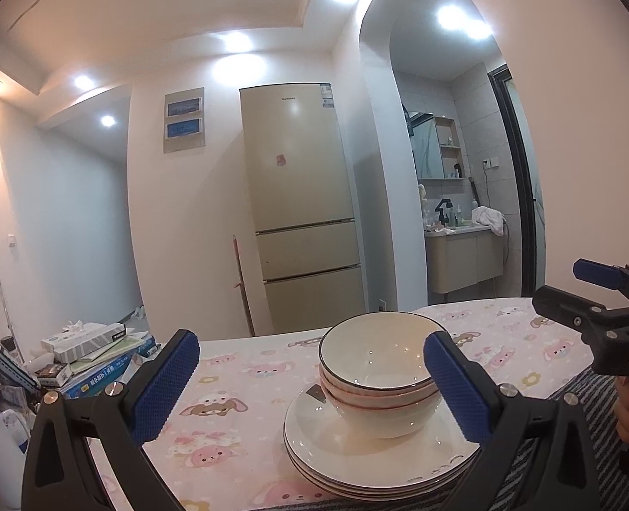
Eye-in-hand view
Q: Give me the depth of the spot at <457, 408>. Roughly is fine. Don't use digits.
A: Seven centimetres
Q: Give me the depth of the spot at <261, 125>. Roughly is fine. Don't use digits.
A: One hundred twenty-six centimetres
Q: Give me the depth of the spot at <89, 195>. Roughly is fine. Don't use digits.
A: Two hundred thirty-five centimetres
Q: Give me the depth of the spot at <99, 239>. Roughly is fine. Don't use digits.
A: Two hundred fifty-five centimetres
